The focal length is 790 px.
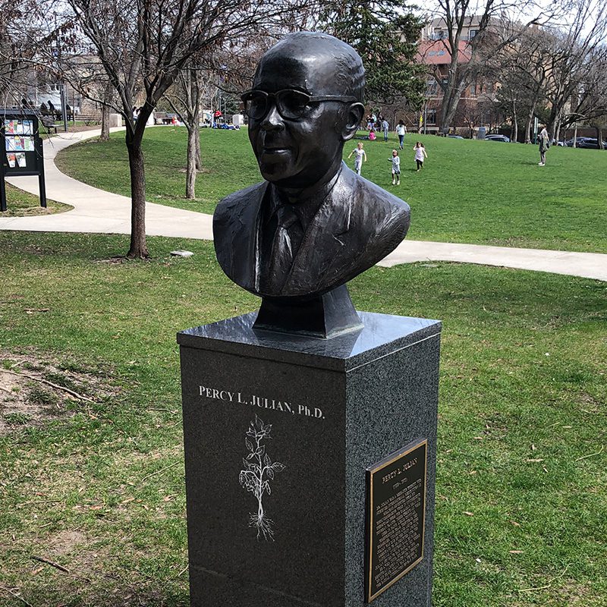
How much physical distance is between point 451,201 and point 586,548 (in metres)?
19.0

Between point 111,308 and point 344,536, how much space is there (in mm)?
6734

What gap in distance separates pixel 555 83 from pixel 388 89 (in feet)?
48.0

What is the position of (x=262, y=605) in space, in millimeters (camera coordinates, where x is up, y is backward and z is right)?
(-1470, -3867, -202)

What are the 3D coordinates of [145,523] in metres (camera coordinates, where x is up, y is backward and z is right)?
(-1.38, -4.98, -0.99)

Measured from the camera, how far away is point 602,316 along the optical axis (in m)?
9.82

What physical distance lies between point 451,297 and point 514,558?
6599 millimetres

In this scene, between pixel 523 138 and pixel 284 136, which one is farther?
pixel 523 138

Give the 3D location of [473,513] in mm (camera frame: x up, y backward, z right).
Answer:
(-1349, -5102, 1090)

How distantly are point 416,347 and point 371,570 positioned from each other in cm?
107

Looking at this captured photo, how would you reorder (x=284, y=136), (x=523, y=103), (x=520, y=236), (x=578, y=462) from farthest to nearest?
(x=523, y=103), (x=520, y=236), (x=578, y=462), (x=284, y=136)

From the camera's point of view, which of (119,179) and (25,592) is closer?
(25,592)

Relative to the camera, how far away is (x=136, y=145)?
1235 centimetres

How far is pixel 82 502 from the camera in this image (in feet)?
17.0

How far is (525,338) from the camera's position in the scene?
8867mm

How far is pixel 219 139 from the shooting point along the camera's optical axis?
37.2 metres

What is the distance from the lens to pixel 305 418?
3.53m

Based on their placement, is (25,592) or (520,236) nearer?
(25,592)

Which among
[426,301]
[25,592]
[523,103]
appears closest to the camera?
[25,592]

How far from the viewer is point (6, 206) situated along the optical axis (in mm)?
18203

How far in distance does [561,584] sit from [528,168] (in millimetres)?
28611

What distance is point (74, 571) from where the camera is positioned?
447cm

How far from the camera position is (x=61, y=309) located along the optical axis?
955cm
